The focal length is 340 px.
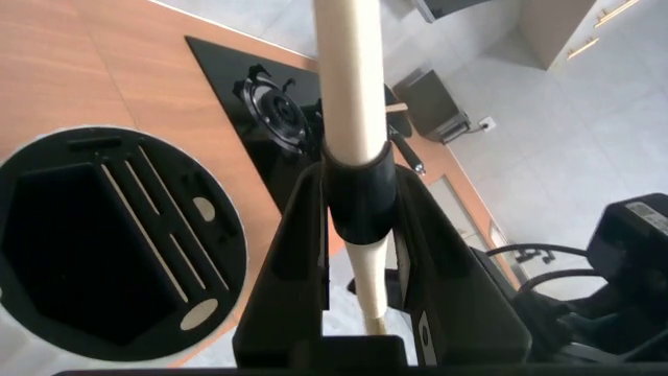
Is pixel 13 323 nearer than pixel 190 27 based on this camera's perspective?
Yes

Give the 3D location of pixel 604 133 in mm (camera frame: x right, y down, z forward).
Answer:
(1416, -315, 1743)

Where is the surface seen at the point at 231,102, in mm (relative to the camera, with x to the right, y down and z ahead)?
(-201, -176, 658)

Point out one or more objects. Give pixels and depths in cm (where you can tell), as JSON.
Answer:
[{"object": "black gas hob", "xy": [278, 99], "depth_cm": 76.5}, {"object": "shaft", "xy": [350, 85]}]

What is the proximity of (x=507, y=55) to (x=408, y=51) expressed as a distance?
0.795 meters

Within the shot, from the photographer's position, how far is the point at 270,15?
0.848 meters

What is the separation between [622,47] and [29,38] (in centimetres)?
227.1

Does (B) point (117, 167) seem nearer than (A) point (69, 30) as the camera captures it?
Yes

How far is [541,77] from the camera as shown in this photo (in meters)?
1.828

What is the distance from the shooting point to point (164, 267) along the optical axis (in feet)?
0.599

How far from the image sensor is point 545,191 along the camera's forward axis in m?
1.896

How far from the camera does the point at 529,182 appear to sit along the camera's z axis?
1.925 metres

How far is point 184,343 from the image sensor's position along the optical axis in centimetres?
16.7

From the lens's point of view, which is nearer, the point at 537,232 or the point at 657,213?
the point at 657,213

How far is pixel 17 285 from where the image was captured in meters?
0.130

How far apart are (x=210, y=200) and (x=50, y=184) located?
0.294ft

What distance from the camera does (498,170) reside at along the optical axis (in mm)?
1987

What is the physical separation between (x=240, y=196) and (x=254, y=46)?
0.502 metres
